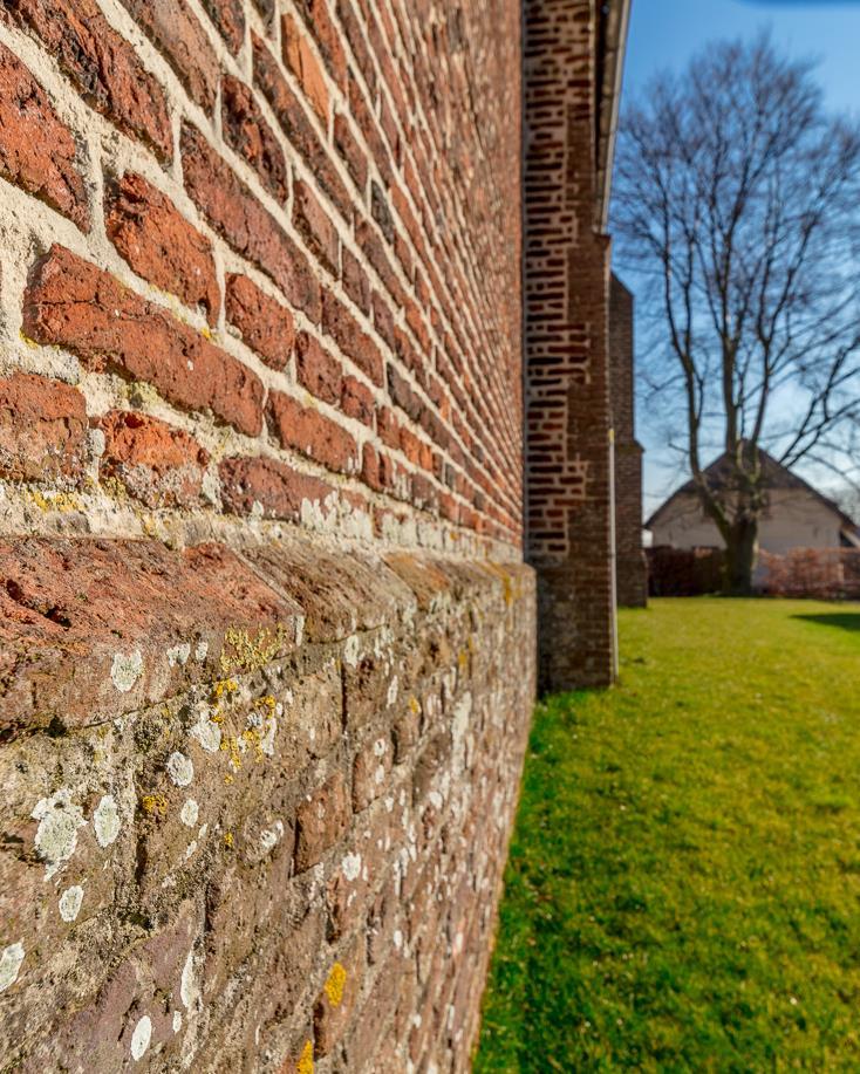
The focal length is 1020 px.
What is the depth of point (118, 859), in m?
0.488
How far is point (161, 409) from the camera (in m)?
0.518
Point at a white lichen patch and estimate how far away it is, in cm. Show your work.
Location: (56, 829)
Endpoints: (49, 878), (62, 787)
Size in the image = sqrt((62 - 49)^2 + (878 - 787)^2) = 92 px
Physical size ≈ 4.3 cm
Distance = focal length * physical size / size in the image = 1020 * 4.3 / 92 = 47.7 cm
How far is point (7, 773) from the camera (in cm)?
47.3
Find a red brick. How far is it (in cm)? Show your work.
Location: (136, 340)
Endpoints: (31, 279), (260, 410)
Size in the image = sqrt((260 - 31)^2 + (410 - 279)^2) = 264 px
Physical size ≈ 13.2 cm
Distance = focal length * physical size / size in the image = 1020 * 13.2 / 264 = 51.0 cm
